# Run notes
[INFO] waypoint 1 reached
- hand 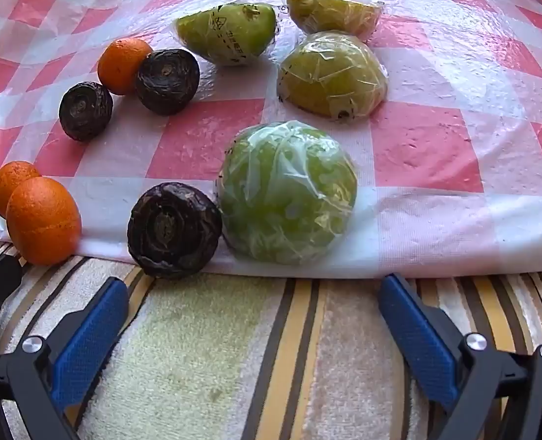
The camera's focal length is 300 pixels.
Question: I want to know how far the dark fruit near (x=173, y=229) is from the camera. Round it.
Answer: 11 cm

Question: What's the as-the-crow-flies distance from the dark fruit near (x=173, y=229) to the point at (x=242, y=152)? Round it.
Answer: 4 cm

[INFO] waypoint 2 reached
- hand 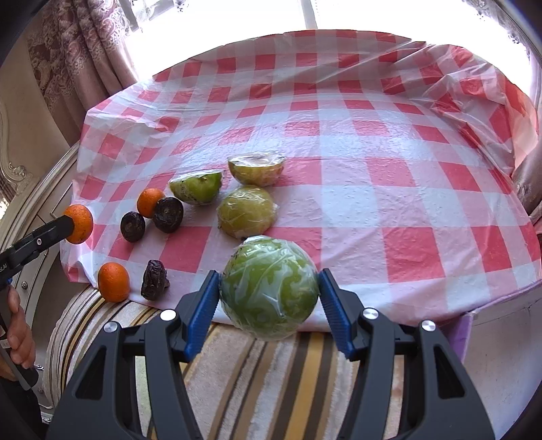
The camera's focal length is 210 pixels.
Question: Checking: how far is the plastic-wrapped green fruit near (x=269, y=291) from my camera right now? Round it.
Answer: 9 cm

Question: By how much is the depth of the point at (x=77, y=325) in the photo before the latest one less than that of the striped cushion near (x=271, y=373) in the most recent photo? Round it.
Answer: 4 cm

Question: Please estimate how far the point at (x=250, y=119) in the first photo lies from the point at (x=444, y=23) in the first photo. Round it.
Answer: 19 cm

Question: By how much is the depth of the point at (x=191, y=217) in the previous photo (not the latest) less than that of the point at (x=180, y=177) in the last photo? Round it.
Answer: 11 cm

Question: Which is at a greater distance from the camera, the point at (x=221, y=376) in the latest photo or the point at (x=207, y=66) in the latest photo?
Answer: the point at (x=207, y=66) in the latest photo

